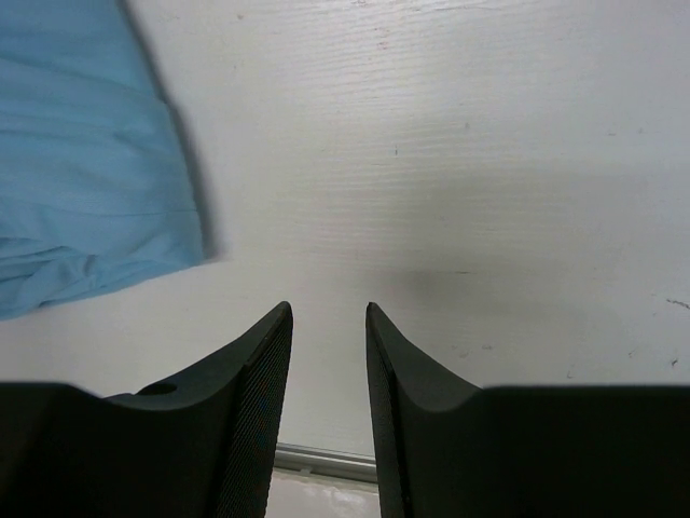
Can you tell how far the shorts seen at (86,162) is from the camera?
(1) 10 in
(2) 18 in
(3) 6 in
(1) 10 in
At what distance from the camera does the point at (332,495) appear?
(1) 8 in
(2) 13 in
(3) 24 in
(2) 13 in
Is distance camera to the point at (303,66) smaller than 14 in?
(1) No
(2) Yes
(2) Yes
Distance from the point at (303,66) to the shorts seen at (86,162)?
(1) 6 in
(2) 11 in
(1) 6 in
